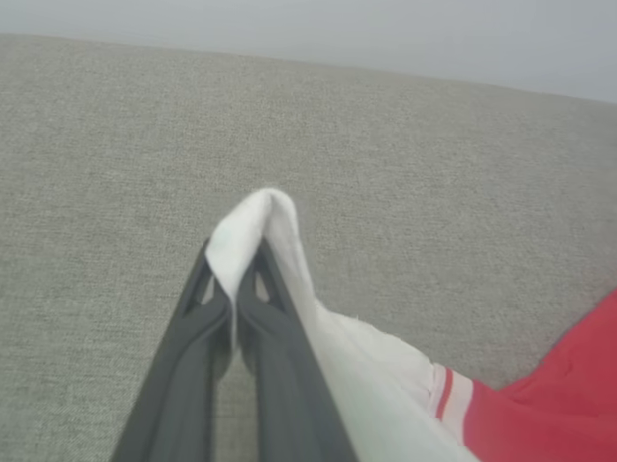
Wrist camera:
Camera-to-spot at pixel <34, 124> range?
Answer:
26.6 centimetres
Any idea how far the spot at pixel <334, 94> is from the spot at pixel <34, 124>?
Answer:
23.4 centimetres
What's the z-distance of the spot at pixel <146, 219> from the camera?
Answer:
23.0 centimetres
Length of the straight line joining the spot at pixel <146, 219> and the spot at pixel <24, 162>?
Answer:
8.9 centimetres
How far from the camera would you say the spot at pixel <26, 233> is?
Answer:
20.8 centimetres
What distance separates the spot at pixel <334, 94> from the camera?
Answer:
37.1 centimetres
